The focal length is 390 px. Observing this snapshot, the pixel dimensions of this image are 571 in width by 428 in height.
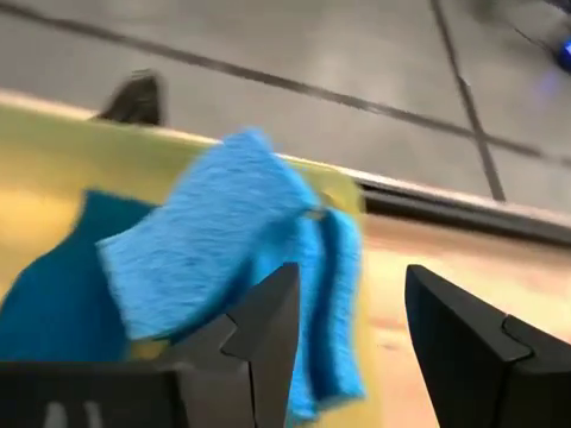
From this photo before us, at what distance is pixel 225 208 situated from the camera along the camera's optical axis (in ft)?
0.649

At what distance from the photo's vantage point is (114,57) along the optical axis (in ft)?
5.330

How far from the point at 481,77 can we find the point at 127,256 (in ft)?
8.692

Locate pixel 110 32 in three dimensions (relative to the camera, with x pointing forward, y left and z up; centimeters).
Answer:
(170.5, 73.6, 76.8)

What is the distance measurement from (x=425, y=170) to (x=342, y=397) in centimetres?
165.9

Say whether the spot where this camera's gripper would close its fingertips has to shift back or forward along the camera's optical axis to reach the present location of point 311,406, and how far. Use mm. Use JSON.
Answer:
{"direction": "forward", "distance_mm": 50}

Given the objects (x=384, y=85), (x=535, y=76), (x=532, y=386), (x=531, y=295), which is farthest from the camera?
(x=535, y=76)

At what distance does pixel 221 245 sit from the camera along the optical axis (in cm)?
19.3

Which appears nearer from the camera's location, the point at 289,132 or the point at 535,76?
the point at 289,132

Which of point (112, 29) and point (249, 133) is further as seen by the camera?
point (112, 29)

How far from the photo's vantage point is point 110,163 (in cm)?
24.5

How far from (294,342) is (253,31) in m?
2.113

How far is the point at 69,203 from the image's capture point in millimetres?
255

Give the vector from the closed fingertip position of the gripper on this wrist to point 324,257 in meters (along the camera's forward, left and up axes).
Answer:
(0.093, 0.000, -0.003)

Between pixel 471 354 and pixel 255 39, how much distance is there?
81.53 inches

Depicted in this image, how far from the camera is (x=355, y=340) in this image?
9.73 inches

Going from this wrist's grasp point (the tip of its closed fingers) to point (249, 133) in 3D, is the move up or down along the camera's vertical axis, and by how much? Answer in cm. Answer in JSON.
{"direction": "up", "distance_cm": 6.2}

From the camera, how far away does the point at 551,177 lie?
190.3cm

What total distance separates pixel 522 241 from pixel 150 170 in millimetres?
321

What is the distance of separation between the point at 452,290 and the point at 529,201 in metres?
2.022

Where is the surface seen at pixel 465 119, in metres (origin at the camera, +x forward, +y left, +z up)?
(2.007, -0.981, 0.515)

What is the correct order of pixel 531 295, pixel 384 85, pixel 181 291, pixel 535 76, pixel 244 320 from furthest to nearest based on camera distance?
pixel 535 76 → pixel 384 85 → pixel 531 295 → pixel 181 291 → pixel 244 320

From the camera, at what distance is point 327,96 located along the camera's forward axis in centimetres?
181.6

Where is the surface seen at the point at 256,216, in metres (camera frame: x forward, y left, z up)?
(0.191, 0.014, -0.001)

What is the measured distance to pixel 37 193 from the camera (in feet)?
0.831

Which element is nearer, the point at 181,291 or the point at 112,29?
the point at 181,291

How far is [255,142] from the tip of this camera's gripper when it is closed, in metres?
0.118
